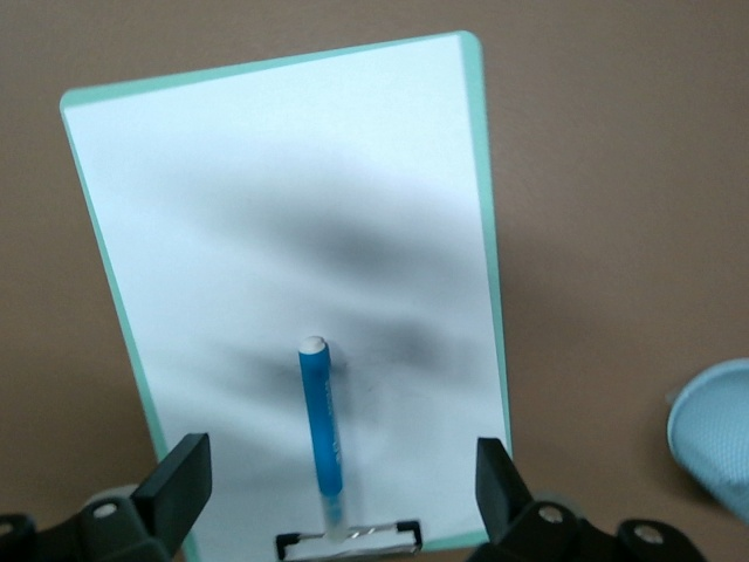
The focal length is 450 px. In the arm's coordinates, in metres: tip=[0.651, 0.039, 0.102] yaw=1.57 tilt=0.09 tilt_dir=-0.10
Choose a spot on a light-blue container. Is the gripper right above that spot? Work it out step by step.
Light-blue container: pixel (716, 433)
Where the gripper would land: (358, 348)
Offset right in the image ~ 0.194 m
Offset up in the image ~ -0.040 m
Image right, in the arm's axes = (cos(yaw), sin(yaw)) = (cos(1.57), sin(1.57)) = (0.001, 1.000)
Image up, in the arm's axes = (-sin(yaw), cos(yaw)) = (-1.000, 0.001)
Move = offset right * image right + offset up * image up = 0.194 * (0.001, 1.000) + (-0.040) * (-1.000, 0.001) = (0.040, 0.194) m
Target = tip + move = (0.651, 0.039) + (0.040, 0.194) = (0.691, 0.233) m
Length of the move = sqrt(0.040**2 + 0.194**2) = 0.198 m
Lined up (within 0.02 m)? 0.198 >= 0.02, so no
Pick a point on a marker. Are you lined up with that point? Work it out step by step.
Marker: pixel (318, 417)
Where the gripper would land: (358, 348)
Offset right in the image ~ -0.023 m
Offset up in the image ~ -0.037 m
Image right, in the arm's axes = (cos(yaw), sin(yaw)) = (cos(1.57), sin(1.57)) = (0.001, 1.000)
Image up, in the arm's axes = (-sin(yaw), cos(yaw)) = (-1.000, 0.001)
Move = offset right * image right + offset up * image up = -0.023 * (0.001, 1.000) + (-0.037) * (-1.000, 0.001) = (0.037, -0.023) m
Target = tip + move = (0.651, 0.039) + (0.037, -0.023) = (0.688, 0.016) m
Length of the move = sqrt(0.037**2 + (-0.023)**2) = 0.044 m
Lined up (within 0.02 m)? 0.044 >= 0.02, so no
